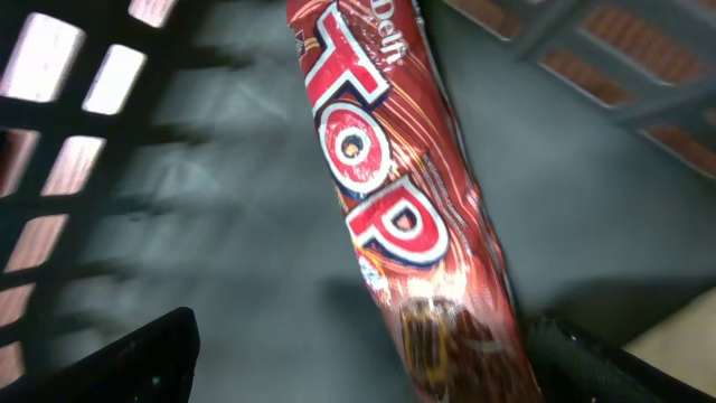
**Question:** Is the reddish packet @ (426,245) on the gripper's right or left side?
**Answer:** right

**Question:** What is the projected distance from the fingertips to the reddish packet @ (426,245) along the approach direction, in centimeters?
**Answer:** 3.3 cm

